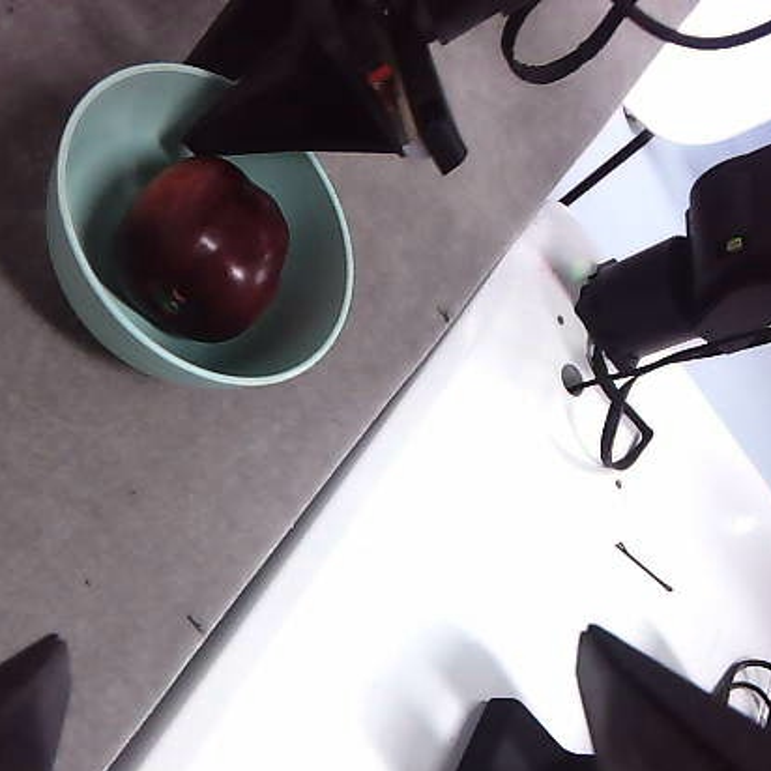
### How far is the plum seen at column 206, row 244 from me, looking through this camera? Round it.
It's about 30cm away.

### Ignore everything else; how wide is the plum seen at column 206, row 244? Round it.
Maybe 6cm.

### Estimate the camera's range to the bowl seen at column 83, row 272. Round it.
27cm or so.

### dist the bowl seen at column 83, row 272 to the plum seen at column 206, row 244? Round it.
~5cm

